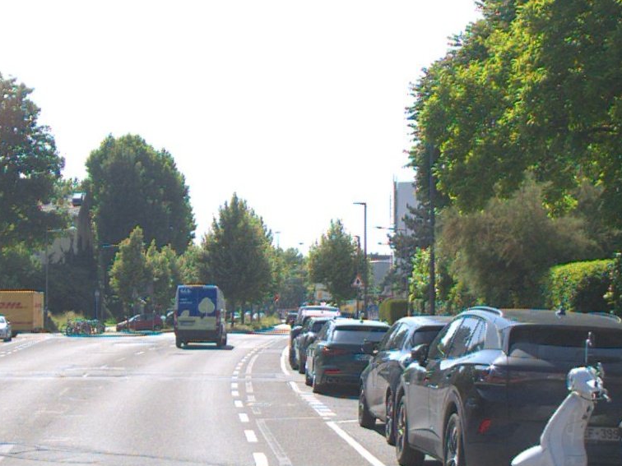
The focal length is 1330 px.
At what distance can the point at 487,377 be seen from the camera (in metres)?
10.8

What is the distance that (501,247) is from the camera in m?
29.2

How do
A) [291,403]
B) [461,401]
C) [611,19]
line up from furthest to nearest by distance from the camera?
[291,403], [611,19], [461,401]

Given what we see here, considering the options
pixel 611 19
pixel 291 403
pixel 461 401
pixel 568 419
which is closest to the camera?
pixel 568 419

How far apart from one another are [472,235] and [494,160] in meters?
8.30

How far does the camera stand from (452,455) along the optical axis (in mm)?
11838

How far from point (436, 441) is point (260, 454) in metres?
2.71

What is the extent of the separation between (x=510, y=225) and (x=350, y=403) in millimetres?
8131

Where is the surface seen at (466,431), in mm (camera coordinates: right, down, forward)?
(1299, 1588, 11251)

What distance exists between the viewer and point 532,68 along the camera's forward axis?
65.4ft

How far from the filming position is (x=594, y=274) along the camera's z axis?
2583 centimetres

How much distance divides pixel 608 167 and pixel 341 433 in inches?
283

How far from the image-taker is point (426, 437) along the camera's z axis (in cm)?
1299

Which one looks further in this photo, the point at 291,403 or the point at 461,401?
the point at 291,403

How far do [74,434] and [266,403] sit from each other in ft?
21.3

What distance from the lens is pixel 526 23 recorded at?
60.5 ft

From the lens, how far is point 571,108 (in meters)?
19.2

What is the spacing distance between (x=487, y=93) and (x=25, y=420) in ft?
31.7

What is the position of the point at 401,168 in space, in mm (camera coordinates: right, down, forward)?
(2701, -1849, 40492)

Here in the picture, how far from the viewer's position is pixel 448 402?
36.1 feet

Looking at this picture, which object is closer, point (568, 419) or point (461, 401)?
point (568, 419)

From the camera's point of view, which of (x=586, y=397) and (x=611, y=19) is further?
(x=611, y=19)

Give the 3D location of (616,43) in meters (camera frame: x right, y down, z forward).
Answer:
(3.91, -2.31, 17.75)
